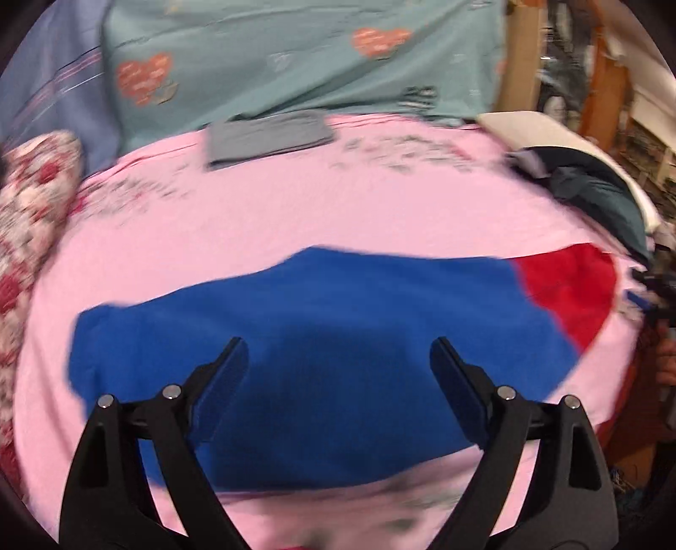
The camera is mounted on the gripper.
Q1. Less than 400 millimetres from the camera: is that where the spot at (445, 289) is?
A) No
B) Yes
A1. B)

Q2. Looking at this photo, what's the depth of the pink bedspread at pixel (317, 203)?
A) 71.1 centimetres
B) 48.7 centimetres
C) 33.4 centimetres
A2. C)

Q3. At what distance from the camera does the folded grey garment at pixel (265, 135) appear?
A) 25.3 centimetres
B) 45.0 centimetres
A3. B)

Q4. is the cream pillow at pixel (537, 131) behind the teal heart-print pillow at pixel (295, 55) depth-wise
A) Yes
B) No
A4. A)

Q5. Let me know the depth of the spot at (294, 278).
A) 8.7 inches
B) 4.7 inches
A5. A)

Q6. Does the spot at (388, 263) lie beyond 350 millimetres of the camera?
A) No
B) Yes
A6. A)

